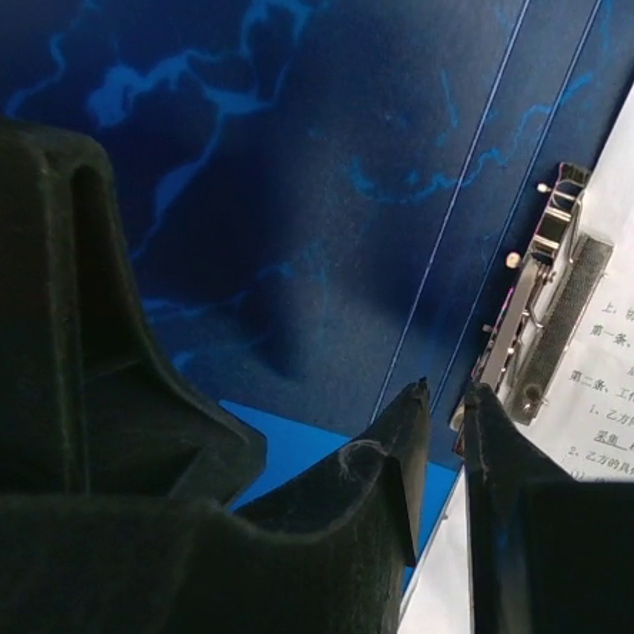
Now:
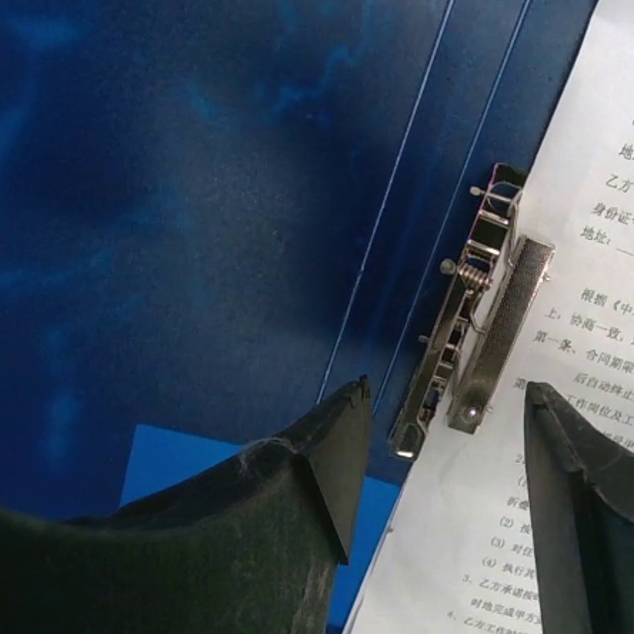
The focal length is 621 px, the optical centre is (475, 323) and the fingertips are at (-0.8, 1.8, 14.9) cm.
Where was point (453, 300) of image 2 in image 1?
[518, 291]
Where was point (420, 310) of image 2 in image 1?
[485, 300]
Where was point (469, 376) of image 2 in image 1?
[526, 368]
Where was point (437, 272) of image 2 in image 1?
[503, 264]
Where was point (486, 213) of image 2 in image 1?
[552, 209]
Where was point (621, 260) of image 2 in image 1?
out of view
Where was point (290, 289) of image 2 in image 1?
[364, 278]
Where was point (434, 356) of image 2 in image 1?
[498, 346]
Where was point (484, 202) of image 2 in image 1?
[551, 198]
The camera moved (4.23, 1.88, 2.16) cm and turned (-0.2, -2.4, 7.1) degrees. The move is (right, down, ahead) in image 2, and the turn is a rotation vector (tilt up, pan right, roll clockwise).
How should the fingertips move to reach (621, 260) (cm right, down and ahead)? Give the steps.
Same point in image 1: out of view, so can't triangulate
Depth by eye ≈ 19.0 cm
Right of the camera = (x - centre x) × depth / focal length = (621 - 475) × 19.0 / 621 = 4.5 cm
Down from the camera = (y - centre y) × depth / focal length = (260 - 323) × 19.0 / 621 = -1.9 cm
Offset = (right, down, depth) - fingertips = (4.5, -1.9, 19.0) - (-0.8, 1.8, 14.9) = (5.3, -3.7, 4.1) cm
Would closing now pinch that exact spot? no
